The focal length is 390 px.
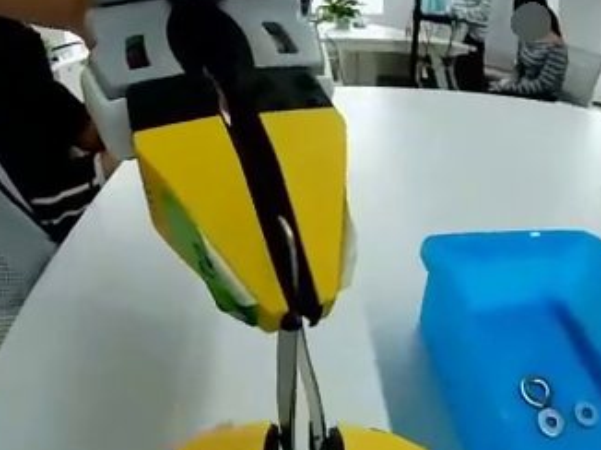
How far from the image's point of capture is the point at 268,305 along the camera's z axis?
66mm

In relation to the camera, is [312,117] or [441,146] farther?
[441,146]

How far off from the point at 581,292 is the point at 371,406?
5.90 inches

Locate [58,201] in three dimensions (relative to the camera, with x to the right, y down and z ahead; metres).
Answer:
(-0.487, -0.053, 0.675)

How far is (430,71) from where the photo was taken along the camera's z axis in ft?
7.063

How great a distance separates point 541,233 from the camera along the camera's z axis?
0.189 m

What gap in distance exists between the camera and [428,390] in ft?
0.557

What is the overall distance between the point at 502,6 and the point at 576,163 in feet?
14.249

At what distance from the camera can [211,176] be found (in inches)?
2.98

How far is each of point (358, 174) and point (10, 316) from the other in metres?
0.335

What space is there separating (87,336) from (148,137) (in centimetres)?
17.5

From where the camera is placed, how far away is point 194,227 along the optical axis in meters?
0.071

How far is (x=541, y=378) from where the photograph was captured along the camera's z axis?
16.0 centimetres

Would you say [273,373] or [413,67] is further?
[413,67]

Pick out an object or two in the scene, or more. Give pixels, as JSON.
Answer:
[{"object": "tweezers", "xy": [297, 390]}]

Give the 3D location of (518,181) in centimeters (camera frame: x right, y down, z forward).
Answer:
(23.4, -5.0, 37.0)

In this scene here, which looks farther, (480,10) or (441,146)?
(480,10)

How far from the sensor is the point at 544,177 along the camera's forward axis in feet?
1.250
